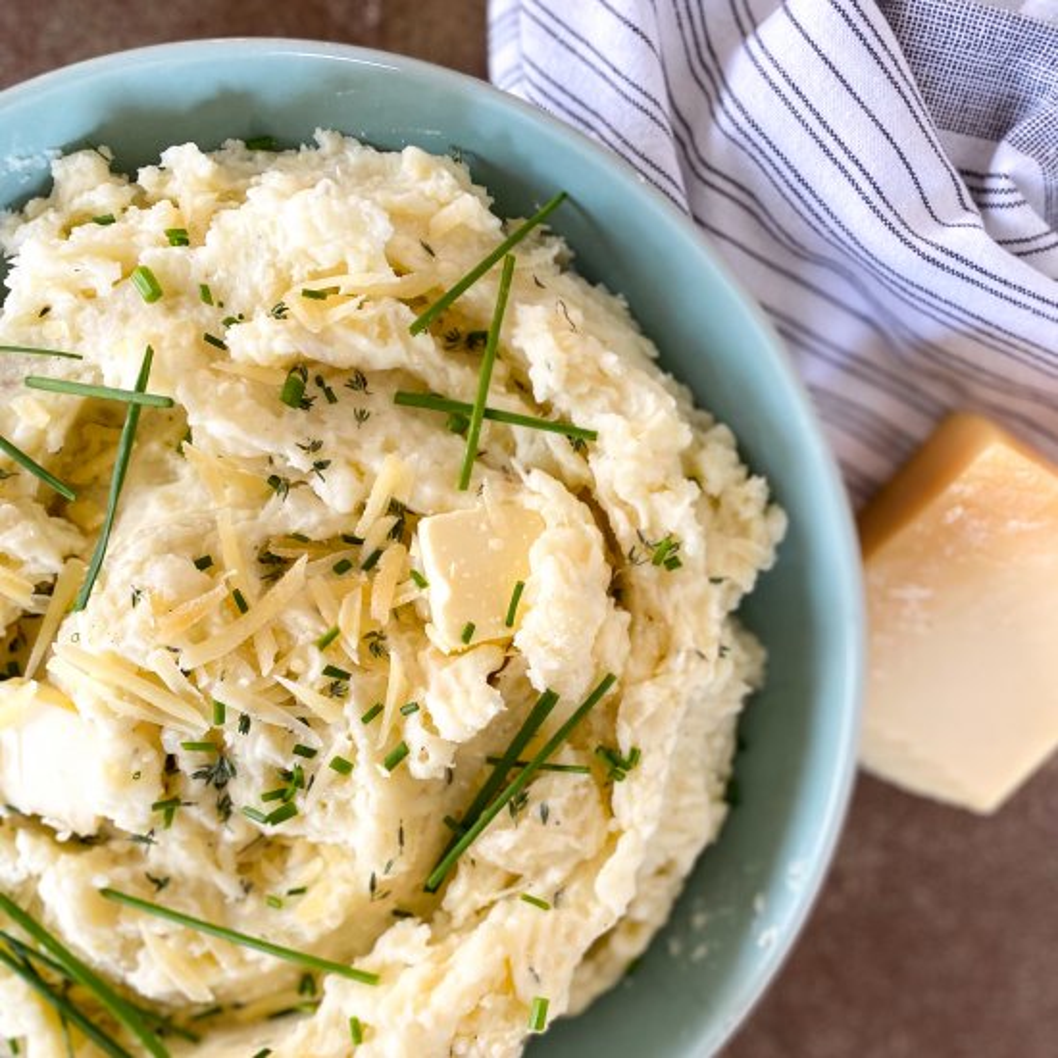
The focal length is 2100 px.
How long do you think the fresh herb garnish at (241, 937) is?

2.5 inches.

